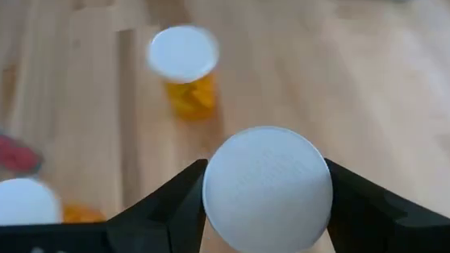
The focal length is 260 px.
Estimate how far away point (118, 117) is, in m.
0.224
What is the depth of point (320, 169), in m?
0.089
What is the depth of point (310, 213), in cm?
8.5
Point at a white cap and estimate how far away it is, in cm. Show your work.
Location: (182, 53)
Opposite edges: (147, 53), (218, 53)
Size in the image = 218 - 147 = 71 px
Real size ~ 4.7 cm
Depth = focal length * real size / size in the image = 260 * 4.7 / 71 = 17.2 cm
